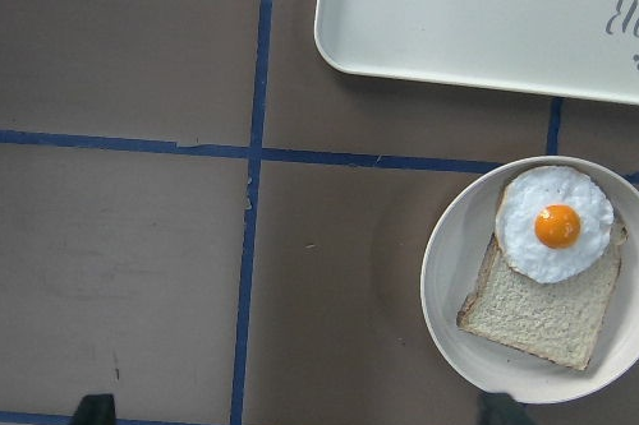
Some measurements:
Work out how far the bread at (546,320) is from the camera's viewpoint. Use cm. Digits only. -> 47.2
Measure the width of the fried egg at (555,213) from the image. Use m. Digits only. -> 0.091
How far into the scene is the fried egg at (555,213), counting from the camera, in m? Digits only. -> 0.451
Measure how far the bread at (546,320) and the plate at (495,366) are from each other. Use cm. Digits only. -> 5.5
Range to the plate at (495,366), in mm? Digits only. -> 485
